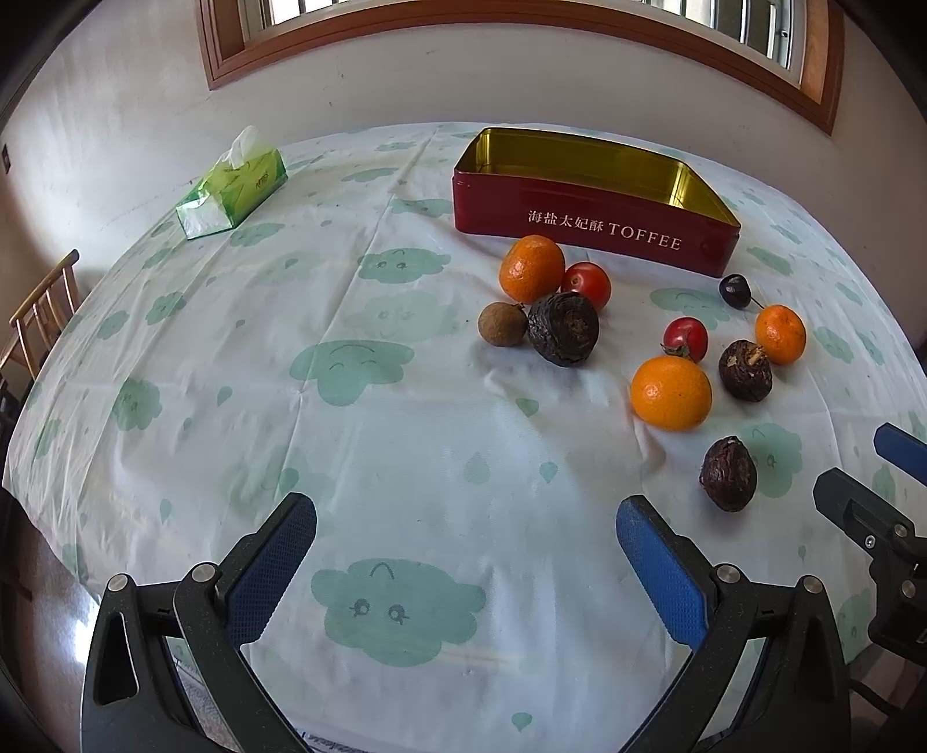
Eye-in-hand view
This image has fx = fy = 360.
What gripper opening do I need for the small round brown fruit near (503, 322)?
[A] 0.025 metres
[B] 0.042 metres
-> A
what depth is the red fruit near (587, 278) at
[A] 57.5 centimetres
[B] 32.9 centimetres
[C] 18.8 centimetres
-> C
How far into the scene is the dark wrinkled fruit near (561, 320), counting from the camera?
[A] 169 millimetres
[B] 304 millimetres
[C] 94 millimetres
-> A
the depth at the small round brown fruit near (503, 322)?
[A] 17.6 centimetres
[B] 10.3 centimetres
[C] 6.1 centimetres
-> A
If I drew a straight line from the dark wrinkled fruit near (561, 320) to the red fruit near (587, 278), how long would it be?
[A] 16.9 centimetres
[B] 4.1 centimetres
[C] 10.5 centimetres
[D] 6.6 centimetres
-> B
